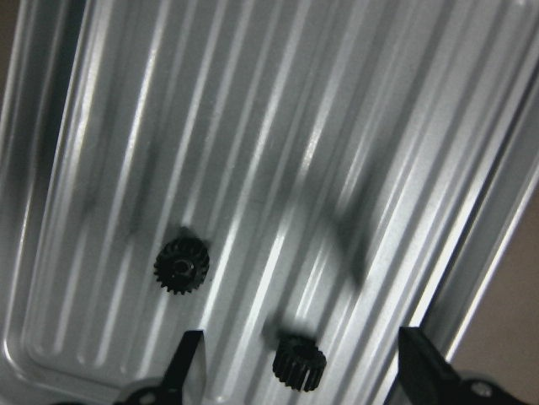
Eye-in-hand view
Operator: Relative to the gripper's current aim, how far over and up or down is the small black toothed bearing gear near 182,263? Report lengths in centimetres.
Robot: 4.8 cm left, 3.4 cm up
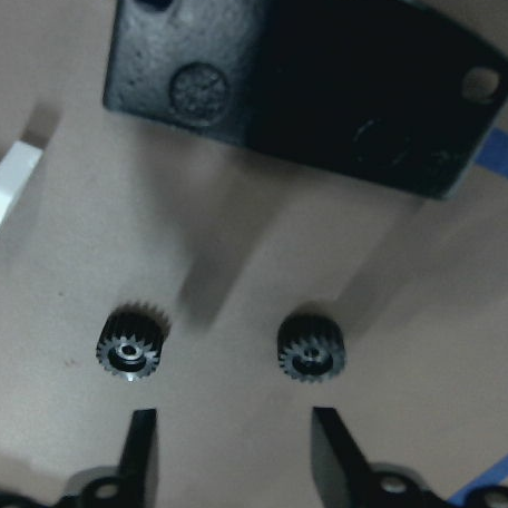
Operator: Relative to the gripper's current aim, how far over and up or down is the small black toothed bearing gear near 310,340? Report lengths in centimetres.
Robot: 2.5 cm right, 2.9 cm up
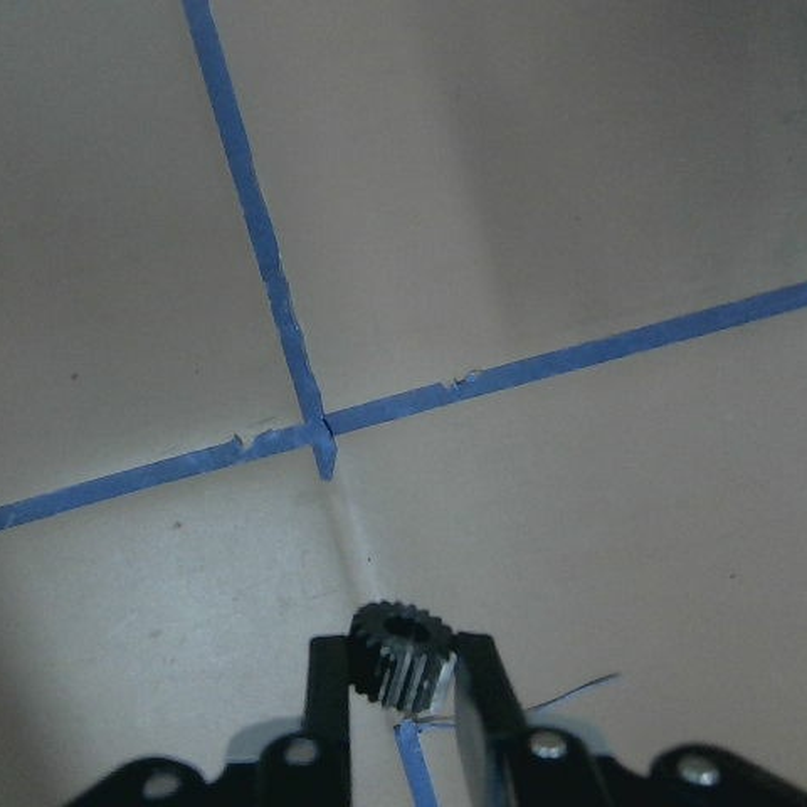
Operator: Relative to the gripper's current aim, how far over and up or down is the small black toothed bearing gear near 397,643? Report lengths in centimetres.
Robot: 0.2 cm left, 1.4 cm up
